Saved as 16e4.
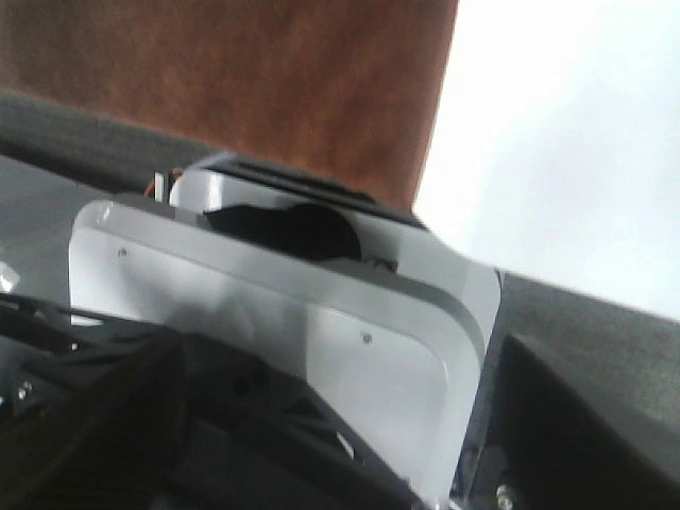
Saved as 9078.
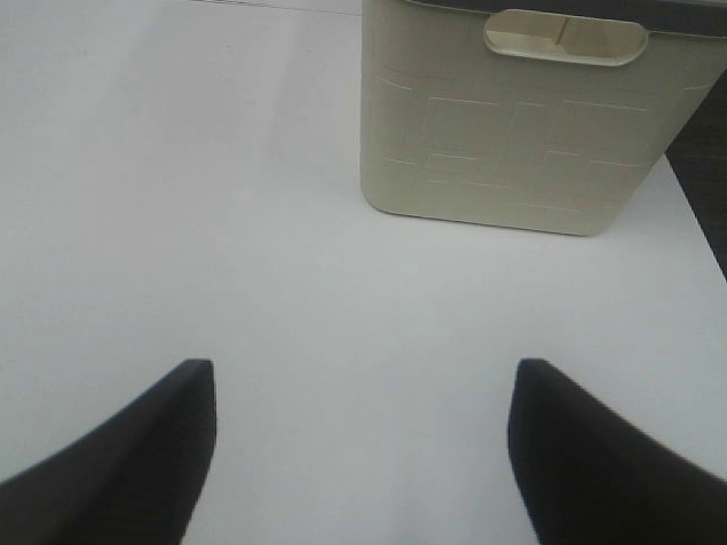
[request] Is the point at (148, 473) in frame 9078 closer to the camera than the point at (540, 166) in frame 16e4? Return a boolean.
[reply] True
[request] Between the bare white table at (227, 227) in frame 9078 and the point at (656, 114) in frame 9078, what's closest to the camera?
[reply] The point at (656, 114) in frame 9078
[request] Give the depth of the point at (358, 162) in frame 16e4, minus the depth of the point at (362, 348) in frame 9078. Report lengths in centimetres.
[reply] -14 centimeters
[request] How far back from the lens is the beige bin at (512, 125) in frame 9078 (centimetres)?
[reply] About 37 centimeters
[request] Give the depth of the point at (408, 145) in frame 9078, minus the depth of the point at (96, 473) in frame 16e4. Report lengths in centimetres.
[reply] 32 centimeters
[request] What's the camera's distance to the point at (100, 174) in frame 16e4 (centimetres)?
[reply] About 125 centimeters
